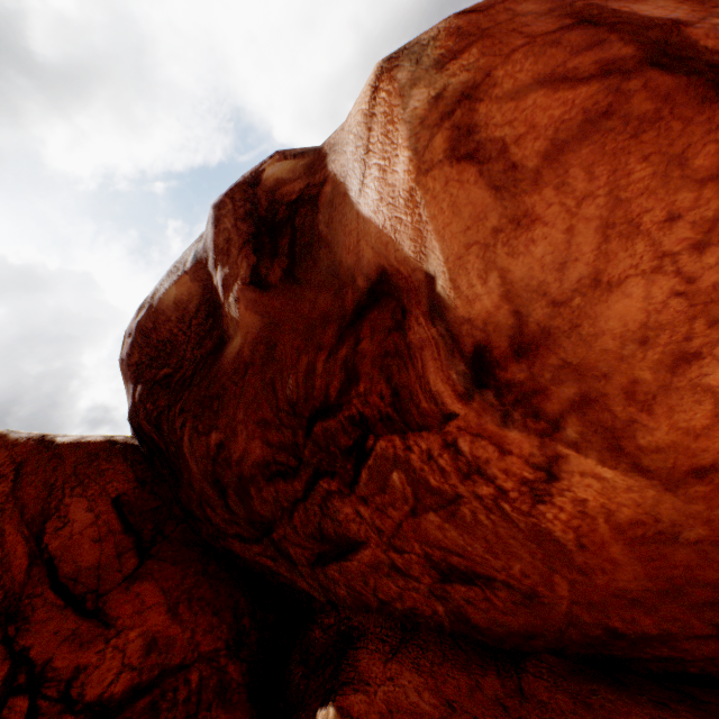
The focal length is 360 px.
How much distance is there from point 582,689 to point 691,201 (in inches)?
276

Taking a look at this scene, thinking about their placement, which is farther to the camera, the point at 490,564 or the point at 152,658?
the point at 152,658

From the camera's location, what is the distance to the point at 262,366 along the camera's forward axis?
24.7ft

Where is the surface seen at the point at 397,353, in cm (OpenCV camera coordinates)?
(59, -10, 568)

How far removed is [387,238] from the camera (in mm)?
5387

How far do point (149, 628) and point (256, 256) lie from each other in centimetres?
855

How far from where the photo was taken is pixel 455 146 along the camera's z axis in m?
4.21

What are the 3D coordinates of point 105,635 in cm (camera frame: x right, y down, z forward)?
(-542, 587, 766)

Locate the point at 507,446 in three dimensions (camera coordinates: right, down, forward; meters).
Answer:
(1.84, 1.08, 4.47)

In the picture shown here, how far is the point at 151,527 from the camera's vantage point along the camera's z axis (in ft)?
33.9

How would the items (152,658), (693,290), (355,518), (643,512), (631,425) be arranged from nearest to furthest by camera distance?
(693,290)
(631,425)
(643,512)
(355,518)
(152,658)

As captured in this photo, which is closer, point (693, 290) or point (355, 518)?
point (693, 290)

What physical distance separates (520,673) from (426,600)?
1870 millimetres

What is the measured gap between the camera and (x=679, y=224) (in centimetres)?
326

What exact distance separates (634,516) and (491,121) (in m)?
4.79

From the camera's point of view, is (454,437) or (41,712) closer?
(454,437)

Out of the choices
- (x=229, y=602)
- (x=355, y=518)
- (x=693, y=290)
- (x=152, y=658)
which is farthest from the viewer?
(x=229, y=602)

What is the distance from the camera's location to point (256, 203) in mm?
7992

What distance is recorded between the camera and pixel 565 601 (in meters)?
5.27

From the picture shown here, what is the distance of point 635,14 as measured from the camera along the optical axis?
12.2 feet

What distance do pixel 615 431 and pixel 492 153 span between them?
3.31 meters

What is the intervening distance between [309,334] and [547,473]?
14.4 ft

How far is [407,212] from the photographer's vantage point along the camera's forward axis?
189 inches
